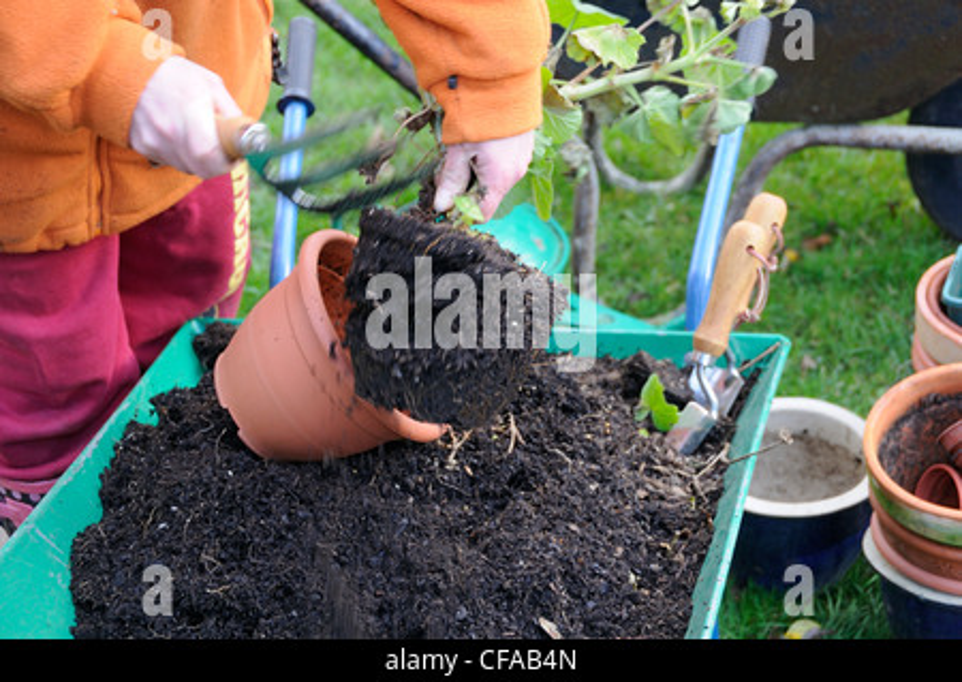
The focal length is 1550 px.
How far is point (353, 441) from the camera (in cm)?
125.4
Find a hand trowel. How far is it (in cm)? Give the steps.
Pixel: (725, 317)
Edge pixels: (685, 454), (766, 193)
Size in the image = √((766 − 685)² + (454 − 193)²) = 273 px
True size ≈ 24.6 cm
Depth = focal length × true size ÷ size in the image = 1550 × 24.6 ÷ 273 = 139.7 cm
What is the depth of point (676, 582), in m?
1.231
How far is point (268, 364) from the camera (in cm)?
125.5
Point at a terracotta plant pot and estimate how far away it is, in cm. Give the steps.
Pixel: (304, 368)
Edge pixels: (304, 240), (317, 458)
Size in the image = √((317 − 304)² + (458 − 240)²) = 218 px
True size ≈ 17.6 cm
Depth = focal length × true size ÷ size in the image = 1550 × 17.6 ÷ 218 = 125.1 cm
